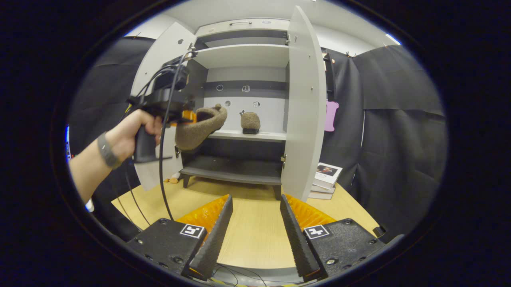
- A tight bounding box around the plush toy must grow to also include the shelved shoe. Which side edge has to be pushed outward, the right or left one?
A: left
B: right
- B
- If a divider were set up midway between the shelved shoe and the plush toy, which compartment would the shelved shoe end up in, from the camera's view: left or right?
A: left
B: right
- B
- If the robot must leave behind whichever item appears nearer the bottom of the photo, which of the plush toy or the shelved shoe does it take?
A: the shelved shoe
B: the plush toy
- A
